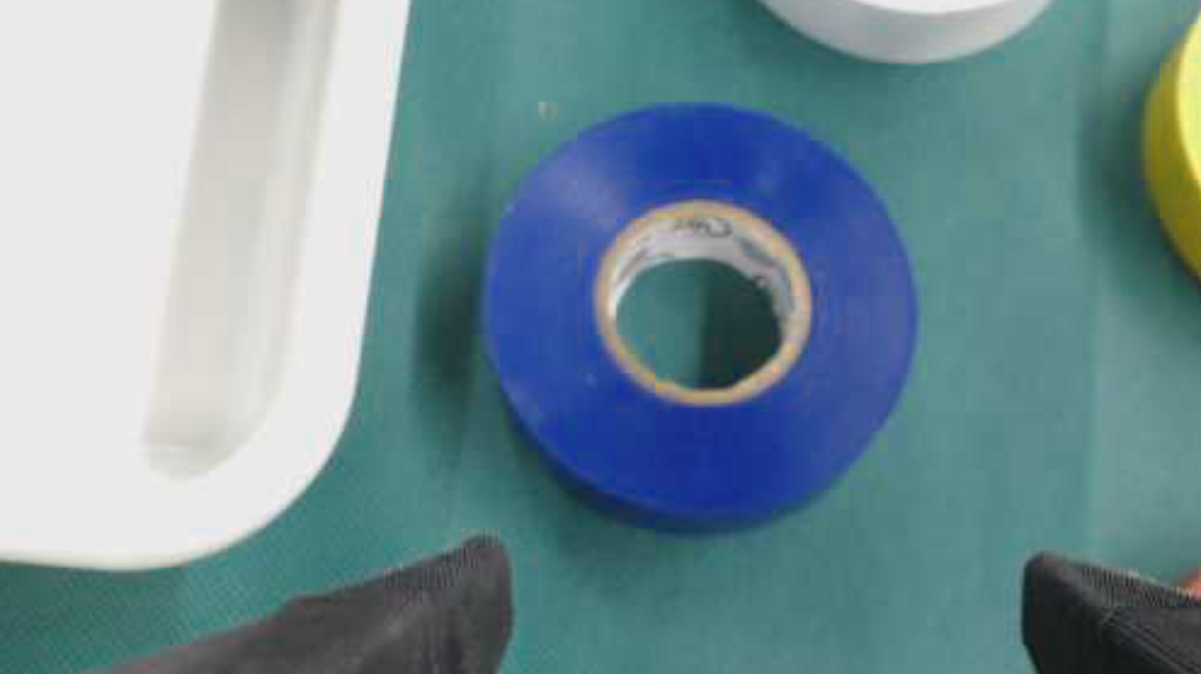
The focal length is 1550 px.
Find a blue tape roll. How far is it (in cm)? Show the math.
Position in the image: (666, 183)
Edge pixels: (545, 160), (851, 465)
Size in pixels = √((851 − 545)² + (465 − 160)²) = 432 px
Actual size ≈ 7.5 cm
Distance = focal length × actual size ÷ size in pixels = 1550 × 7.5 ÷ 432 = 26.9 cm
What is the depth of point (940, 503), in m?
0.28
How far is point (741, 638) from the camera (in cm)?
27.1
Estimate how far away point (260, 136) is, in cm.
27.8
